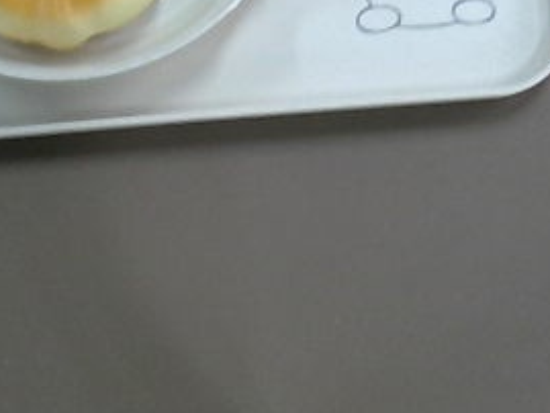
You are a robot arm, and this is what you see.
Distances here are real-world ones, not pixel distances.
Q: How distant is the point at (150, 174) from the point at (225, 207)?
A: 36 mm
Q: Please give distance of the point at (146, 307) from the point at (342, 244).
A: 88 mm
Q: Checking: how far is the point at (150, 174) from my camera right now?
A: 408 mm
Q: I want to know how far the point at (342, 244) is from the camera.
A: 404 mm
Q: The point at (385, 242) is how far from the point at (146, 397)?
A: 121 mm
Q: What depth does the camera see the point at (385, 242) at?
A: 405 mm
